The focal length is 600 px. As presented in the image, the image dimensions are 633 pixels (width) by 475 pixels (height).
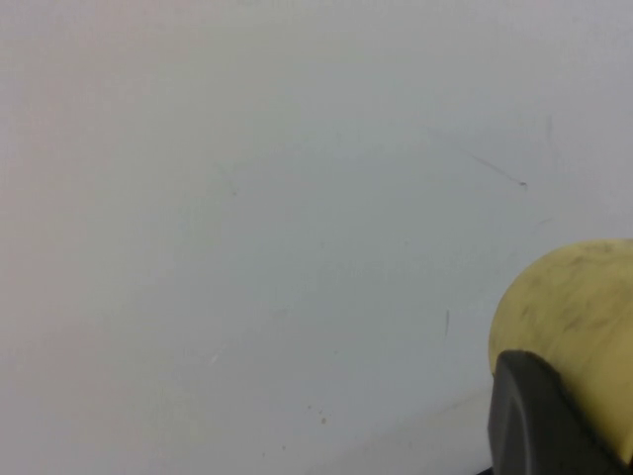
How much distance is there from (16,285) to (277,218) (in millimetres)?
194

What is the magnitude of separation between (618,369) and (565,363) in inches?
0.48

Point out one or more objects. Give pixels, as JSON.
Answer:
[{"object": "cup", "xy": [574, 312]}]

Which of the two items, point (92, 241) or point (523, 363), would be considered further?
point (92, 241)

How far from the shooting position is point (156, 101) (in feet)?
1.416

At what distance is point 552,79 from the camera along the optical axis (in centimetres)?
56.4

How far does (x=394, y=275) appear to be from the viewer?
0.540 meters

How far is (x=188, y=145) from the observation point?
17.60 inches

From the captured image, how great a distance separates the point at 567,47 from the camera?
0.563m

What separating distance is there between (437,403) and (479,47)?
332mm

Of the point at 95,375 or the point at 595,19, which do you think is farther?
the point at 595,19

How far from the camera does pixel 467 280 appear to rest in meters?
0.574

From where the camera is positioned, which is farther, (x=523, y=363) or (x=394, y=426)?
(x=394, y=426)

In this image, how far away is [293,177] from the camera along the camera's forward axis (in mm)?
484

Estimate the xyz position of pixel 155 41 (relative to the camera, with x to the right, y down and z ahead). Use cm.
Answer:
(-11.4, -14.1, 42.3)

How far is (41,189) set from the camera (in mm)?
415

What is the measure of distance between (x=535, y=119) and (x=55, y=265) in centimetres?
43.2

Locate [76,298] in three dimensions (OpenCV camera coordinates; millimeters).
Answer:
(-175, 40, 438)
